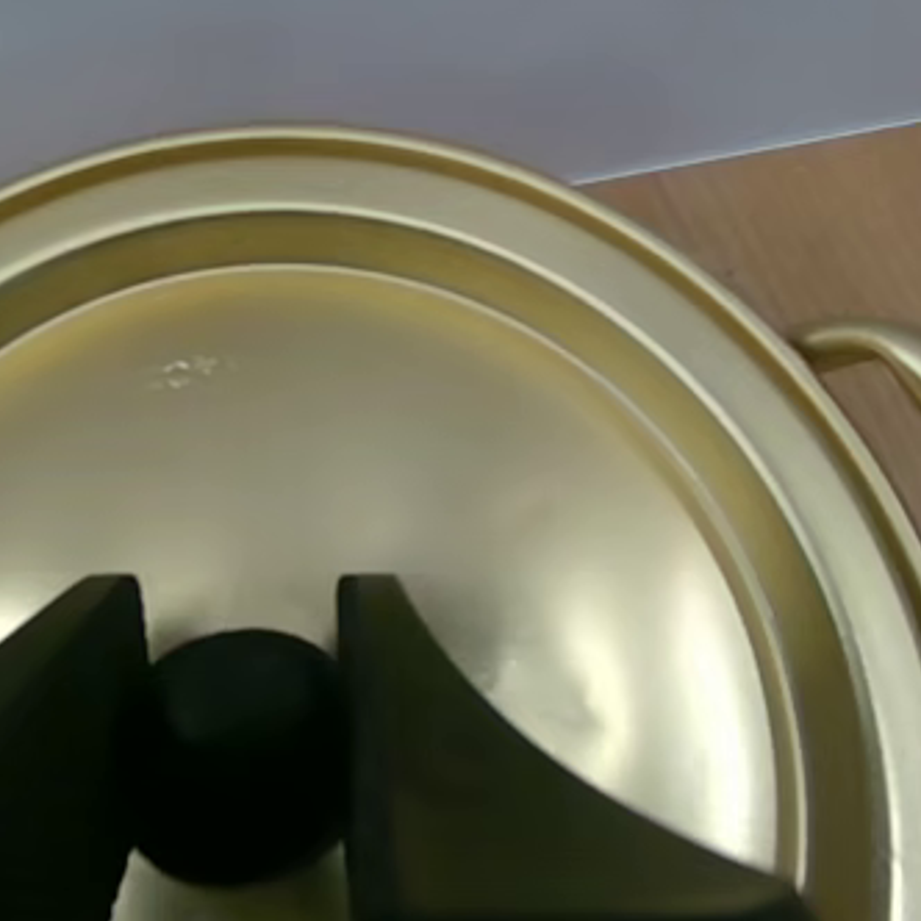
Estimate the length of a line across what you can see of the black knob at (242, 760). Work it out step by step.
Physical size ~ 2.6 cm
Endpoints: (242, 631), (242, 883)
Size in the image = 883 - 631 = 252 px
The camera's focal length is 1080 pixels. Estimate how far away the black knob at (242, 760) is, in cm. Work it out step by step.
Distance from the camera = focal length * physical size / size in the image = 1080 * 2.6 / 252 = 11.1 cm
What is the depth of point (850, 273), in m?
0.243
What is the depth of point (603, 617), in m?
0.141
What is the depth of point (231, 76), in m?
0.192
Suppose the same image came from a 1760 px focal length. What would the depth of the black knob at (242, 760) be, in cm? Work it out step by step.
Distance from the camera = focal length * physical size / size in the image = 1760 * 2.6 / 252 = 18.2 cm
